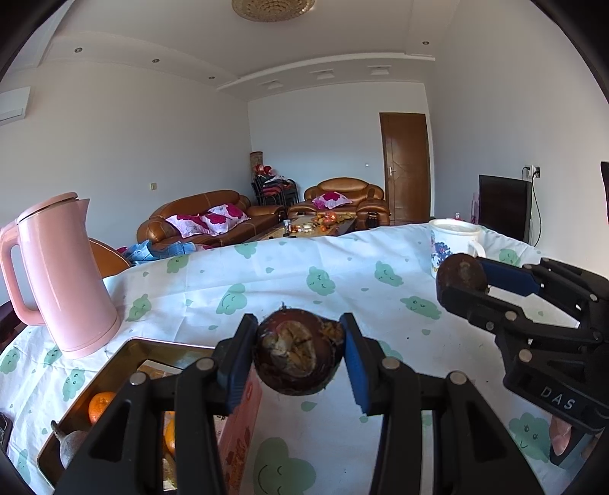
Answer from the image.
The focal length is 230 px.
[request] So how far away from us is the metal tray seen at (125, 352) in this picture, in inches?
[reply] 7.2 inches
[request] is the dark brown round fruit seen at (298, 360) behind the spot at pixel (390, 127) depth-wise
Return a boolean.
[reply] false
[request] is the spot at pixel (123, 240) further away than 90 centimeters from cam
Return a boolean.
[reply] true
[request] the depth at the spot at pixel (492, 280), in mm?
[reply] 121 millimeters
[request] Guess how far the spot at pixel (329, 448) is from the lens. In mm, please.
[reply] 130 millimeters
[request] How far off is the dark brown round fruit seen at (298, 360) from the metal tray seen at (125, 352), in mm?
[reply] 215 millimeters
